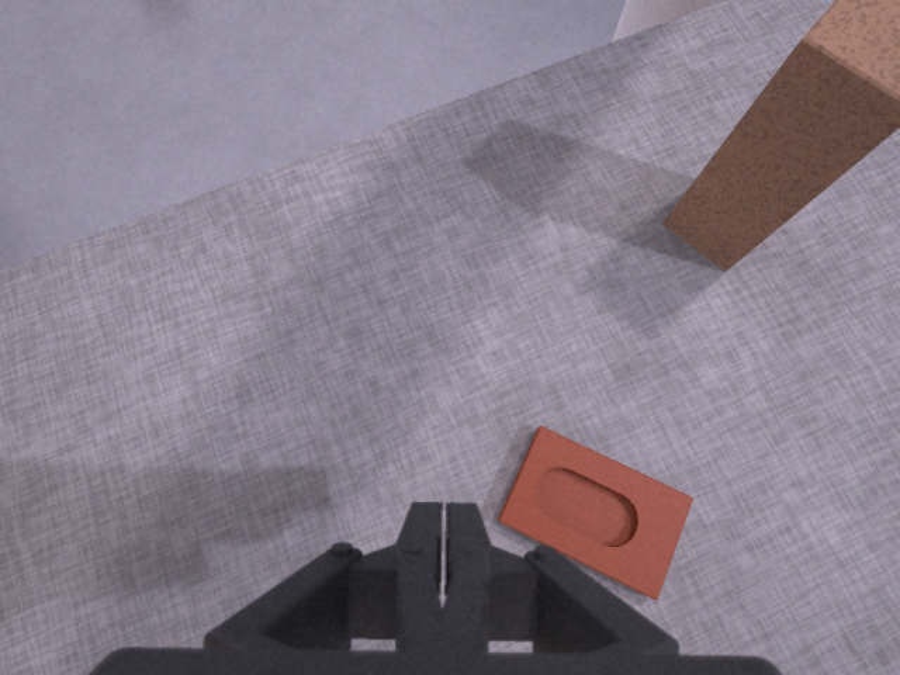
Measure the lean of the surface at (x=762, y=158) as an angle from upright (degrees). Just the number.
0
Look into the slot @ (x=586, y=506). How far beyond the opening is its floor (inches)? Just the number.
0.2
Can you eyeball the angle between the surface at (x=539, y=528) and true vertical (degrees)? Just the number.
90
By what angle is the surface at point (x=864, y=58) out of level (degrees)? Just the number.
0
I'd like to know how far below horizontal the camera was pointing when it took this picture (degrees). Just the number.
74
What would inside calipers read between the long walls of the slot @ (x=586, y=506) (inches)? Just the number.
0.8
